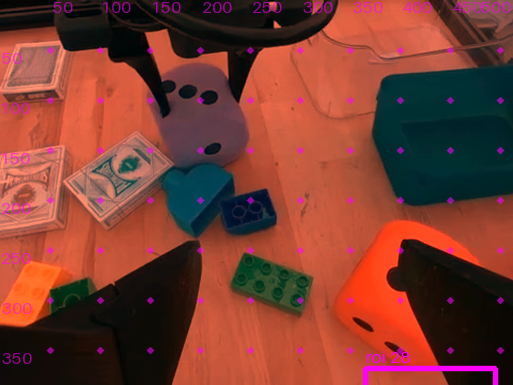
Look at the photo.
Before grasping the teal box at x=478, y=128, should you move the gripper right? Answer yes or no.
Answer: Yes.
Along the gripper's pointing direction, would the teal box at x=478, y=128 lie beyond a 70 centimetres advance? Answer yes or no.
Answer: No.
